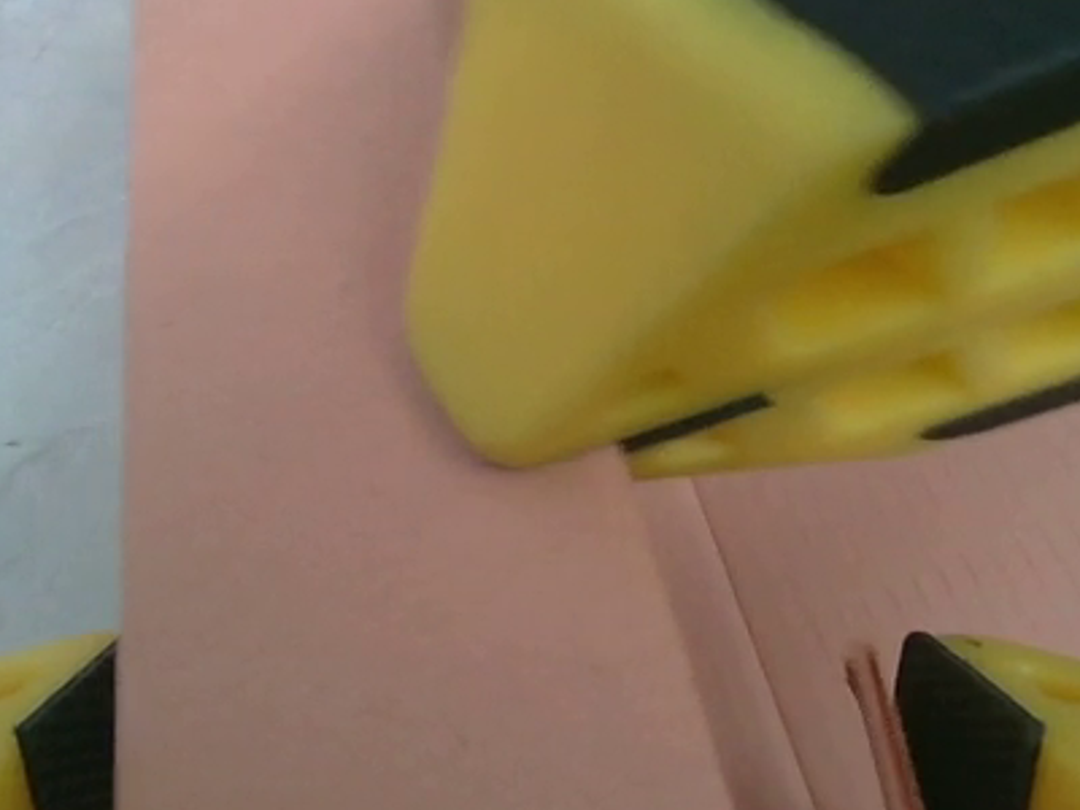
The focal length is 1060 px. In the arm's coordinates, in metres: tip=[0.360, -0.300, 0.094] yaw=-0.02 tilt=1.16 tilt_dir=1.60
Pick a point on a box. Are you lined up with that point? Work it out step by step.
Box: pixel (346, 533)
Going straight down, the gripper lands at: (528, 693)
Gap right in the picture ≈ -0.009 m
Gap up in the picture ≈ 0.002 m
Picture right, in the arm's axes = (cos(yaw), sin(yaw)) = (cos(-0.02), sin(-0.02)) = (1.000, -0.020)
Picture up, in the arm's axes = (-sin(yaw), cos(yaw)) = (0.020, 1.000)
Move = gap right × picture right + gap up × picture up = -0.009 × (1.000, -0.020) + 0.002 × (0.020, 1.000) = (-0.009, 0.002) m
Goal = tip + move = (0.360, -0.300) + (-0.009, 0.002) = (0.351, -0.298) m
Length of the move = √((-0.009)² + 0.002²) = 0.009 m
Lined up (within 0.02 m)? 0.009 < 0.02, so yes
